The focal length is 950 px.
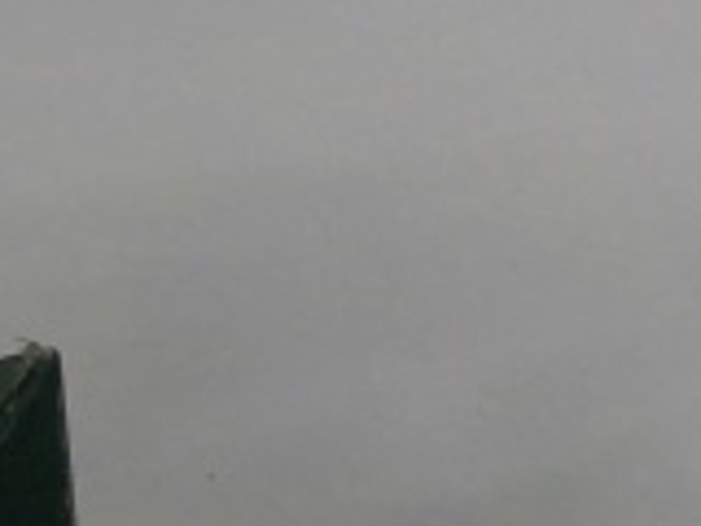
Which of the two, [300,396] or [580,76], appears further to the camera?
[580,76]

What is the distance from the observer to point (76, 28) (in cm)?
20.3

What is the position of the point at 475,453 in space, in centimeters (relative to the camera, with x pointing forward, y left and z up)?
(14.7, -1.9, -3.0)

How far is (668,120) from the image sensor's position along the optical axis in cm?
20.6

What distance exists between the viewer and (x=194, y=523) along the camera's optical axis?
0.441 ft

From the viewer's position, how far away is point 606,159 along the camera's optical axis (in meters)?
0.20

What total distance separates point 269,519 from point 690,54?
14.9cm

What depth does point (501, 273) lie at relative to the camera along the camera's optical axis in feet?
0.56

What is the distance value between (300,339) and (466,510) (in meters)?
0.04

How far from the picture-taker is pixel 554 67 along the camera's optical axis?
0.21 meters

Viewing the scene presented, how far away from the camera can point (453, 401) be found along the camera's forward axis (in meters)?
0.15

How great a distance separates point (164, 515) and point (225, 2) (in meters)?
0.12

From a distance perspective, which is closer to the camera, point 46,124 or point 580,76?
point 46,124

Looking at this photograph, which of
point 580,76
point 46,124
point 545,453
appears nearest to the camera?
point 545,453

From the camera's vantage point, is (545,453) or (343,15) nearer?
(545,453)

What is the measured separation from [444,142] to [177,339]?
0.07 m

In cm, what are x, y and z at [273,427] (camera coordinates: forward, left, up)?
(14.6, 1.2, -2.6)

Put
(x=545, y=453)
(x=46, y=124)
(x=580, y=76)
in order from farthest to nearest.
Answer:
(x=580, y=76), (x=46, y=124), (x=545, y=453)

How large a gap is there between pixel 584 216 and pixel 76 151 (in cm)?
9.7

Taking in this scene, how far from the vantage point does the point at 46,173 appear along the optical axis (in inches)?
6.89

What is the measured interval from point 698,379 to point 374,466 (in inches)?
2.34

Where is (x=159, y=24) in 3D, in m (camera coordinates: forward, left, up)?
(0.207, 0.041, 0.050)

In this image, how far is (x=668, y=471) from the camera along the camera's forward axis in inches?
5.90
